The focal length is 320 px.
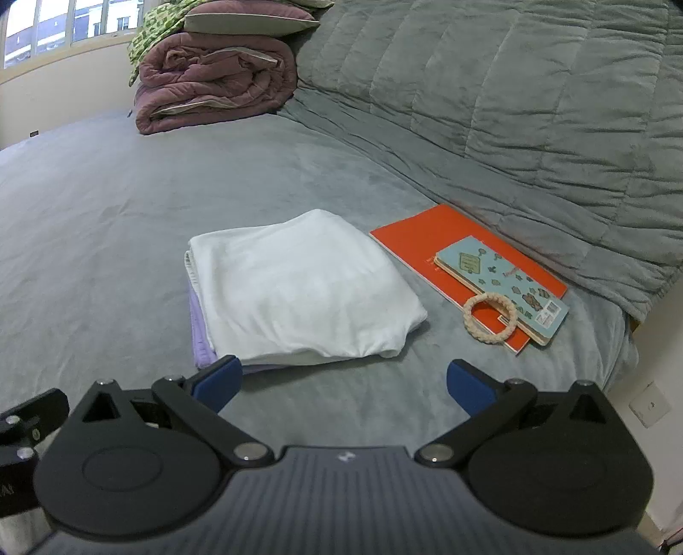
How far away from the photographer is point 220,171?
48.8 cm

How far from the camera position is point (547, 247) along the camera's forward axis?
35.0 centimetres

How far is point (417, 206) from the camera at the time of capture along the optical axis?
0.445 meters

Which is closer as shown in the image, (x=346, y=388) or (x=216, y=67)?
(x=346, y=388)

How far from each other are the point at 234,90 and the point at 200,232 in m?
0.664

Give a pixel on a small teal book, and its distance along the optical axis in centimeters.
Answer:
(504, 281), 31.8 centimeters

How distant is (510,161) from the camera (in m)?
0.388

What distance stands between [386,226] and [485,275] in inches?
5.38

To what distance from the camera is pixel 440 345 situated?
0.871 ft

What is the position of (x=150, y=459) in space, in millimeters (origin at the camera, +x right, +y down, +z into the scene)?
(-38, 34, 47)

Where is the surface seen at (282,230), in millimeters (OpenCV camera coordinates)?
(-63, -55, 314)

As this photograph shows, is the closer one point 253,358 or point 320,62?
point 253,358

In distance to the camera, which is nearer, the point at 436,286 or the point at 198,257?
the point at 198,257

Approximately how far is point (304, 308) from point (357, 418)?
91 millimetres

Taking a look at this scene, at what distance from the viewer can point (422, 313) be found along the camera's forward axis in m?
0.267

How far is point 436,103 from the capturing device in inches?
18.21

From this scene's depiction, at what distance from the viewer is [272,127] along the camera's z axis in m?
0.718

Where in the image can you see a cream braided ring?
[490, 316]

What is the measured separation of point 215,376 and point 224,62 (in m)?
0.934
